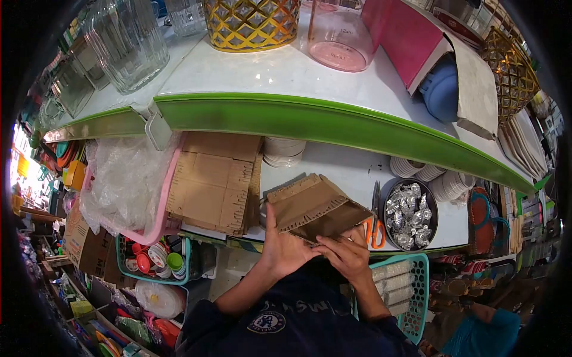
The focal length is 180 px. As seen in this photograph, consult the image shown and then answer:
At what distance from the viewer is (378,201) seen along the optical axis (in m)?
0.461

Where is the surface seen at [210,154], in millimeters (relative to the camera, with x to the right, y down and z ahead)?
(-155, -44, 329)

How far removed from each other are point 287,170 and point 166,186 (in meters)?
0.309

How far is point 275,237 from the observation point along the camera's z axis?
30.1 cm

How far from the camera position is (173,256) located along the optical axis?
2.037 ft

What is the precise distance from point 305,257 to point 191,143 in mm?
320

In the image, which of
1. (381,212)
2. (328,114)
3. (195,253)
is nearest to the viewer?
(328,114)

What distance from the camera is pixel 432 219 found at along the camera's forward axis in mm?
433

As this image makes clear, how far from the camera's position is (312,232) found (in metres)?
0.354

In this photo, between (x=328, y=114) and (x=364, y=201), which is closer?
(x=328, y=114)

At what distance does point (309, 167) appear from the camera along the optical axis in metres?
0.486

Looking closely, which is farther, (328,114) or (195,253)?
(195,253)

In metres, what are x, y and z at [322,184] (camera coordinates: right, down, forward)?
(0.070, 0.017, 0.390)

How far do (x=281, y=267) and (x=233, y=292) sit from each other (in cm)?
13.1

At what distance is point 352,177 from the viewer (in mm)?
497

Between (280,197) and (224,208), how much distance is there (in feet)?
0.435

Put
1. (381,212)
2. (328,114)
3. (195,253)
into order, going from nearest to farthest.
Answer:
(328,114), (381,212), (195,253)

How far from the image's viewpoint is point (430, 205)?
0.450 meters

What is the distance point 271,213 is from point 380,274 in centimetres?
50.5

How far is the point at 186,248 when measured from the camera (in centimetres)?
61.5

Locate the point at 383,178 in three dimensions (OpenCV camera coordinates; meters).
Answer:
(0.276, 0.004, 0.490)

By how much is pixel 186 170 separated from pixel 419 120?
37.1 centimetres
